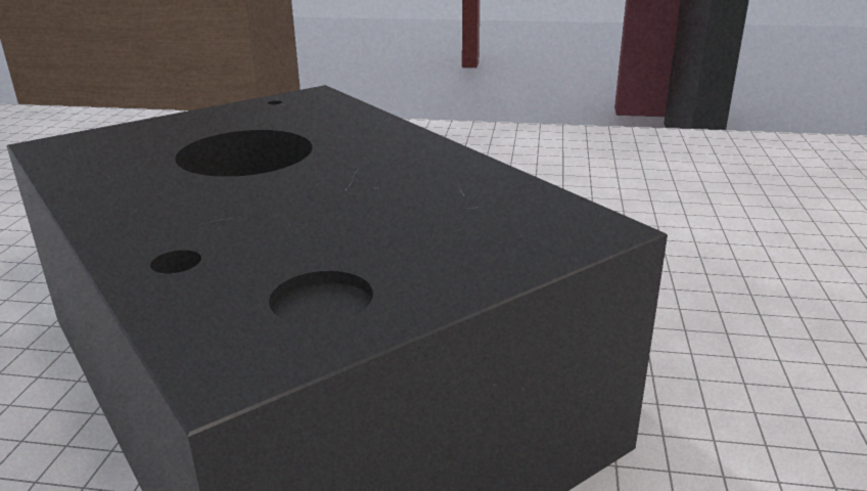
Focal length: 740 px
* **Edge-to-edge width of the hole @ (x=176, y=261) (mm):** 12
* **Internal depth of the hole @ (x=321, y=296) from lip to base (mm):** 3
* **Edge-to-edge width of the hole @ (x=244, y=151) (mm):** 47
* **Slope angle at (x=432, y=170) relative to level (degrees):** 0
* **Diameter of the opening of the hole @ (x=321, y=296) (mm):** 24
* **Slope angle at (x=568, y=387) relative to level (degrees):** 90
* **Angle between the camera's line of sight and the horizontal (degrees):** 27
